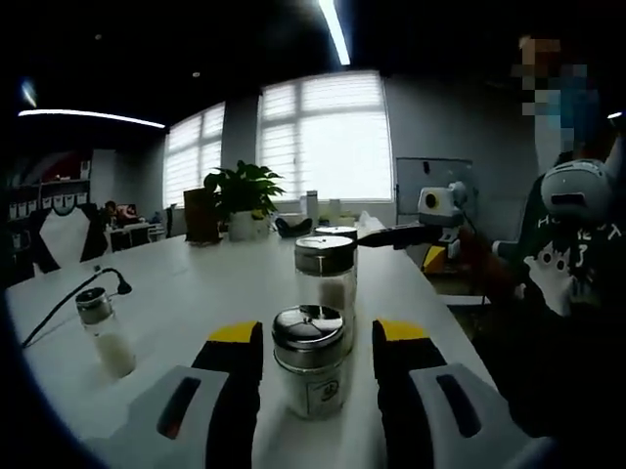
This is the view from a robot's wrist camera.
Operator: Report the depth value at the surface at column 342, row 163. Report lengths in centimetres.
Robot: 232.4 centimetres.
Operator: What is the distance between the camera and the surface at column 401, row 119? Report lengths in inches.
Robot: 79.5 inches.
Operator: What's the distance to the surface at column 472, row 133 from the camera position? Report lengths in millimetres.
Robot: 1769 millimetres.
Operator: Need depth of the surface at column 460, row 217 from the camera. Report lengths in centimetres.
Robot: 29.4 centimetres.
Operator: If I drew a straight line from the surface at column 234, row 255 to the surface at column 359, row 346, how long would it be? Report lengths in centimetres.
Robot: 52.6 centimetres.
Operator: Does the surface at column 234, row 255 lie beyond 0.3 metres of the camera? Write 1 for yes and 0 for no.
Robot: 1
